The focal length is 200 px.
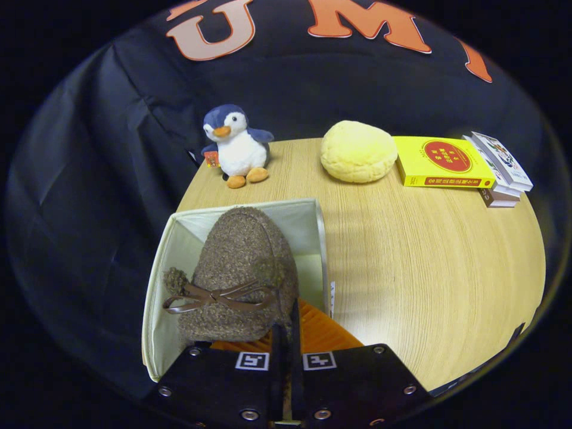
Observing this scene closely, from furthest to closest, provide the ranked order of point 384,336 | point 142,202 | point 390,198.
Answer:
1. point 142,202
2. point 390,198
3. point 384,336

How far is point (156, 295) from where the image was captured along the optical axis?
17.4 cm

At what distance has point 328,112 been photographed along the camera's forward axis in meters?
0.536

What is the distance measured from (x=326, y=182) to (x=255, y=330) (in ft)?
1.298

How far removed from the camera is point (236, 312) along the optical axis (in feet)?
0.315

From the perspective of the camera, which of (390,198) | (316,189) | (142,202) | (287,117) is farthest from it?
(142,202)

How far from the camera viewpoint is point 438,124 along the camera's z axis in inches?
17.13

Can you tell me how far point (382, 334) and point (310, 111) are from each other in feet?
2.262

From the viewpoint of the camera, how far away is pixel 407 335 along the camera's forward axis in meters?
0.212

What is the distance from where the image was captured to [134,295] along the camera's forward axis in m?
0.589

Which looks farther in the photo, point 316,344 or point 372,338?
point 372,338

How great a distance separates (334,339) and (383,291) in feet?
0.793

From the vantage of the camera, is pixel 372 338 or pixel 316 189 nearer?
pixel 372 338

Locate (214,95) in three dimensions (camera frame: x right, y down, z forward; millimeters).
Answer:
(-258, -501, 549)

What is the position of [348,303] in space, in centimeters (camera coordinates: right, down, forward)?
(10.0, 16.3, 27.3)

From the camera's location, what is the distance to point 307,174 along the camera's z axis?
45.9cm

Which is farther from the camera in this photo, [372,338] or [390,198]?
[390,198]

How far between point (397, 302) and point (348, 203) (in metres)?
0.239

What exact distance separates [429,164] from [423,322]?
1.256 feet

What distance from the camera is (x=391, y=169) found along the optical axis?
41.6 centimetres

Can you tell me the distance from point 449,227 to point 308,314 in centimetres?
37.6

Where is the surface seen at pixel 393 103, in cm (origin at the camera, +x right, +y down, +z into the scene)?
(32.6, -39.5, 44.0)

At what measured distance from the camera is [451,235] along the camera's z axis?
0.941 ft
